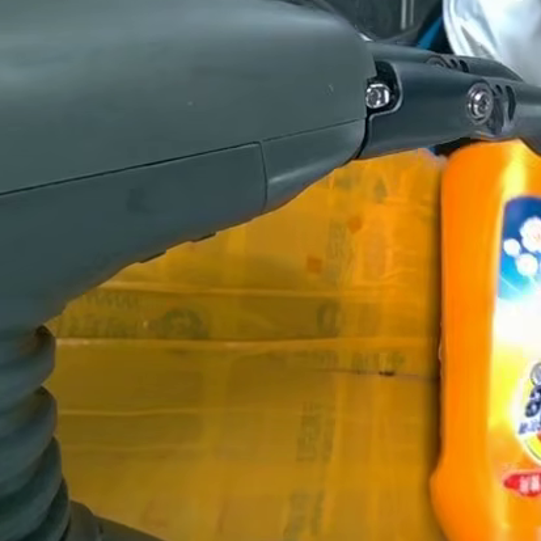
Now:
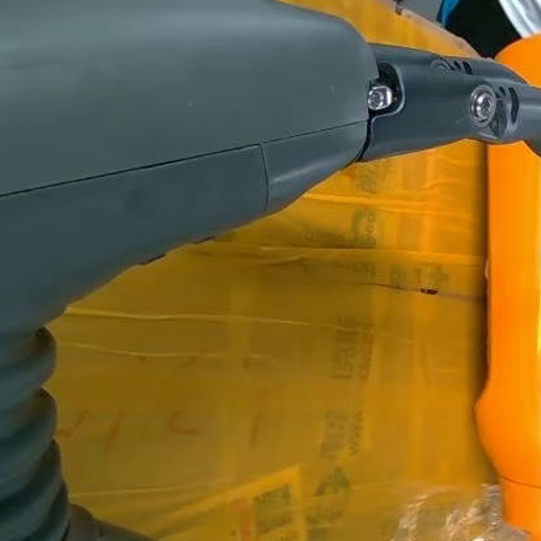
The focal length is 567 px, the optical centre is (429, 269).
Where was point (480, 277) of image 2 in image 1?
[433, 358]
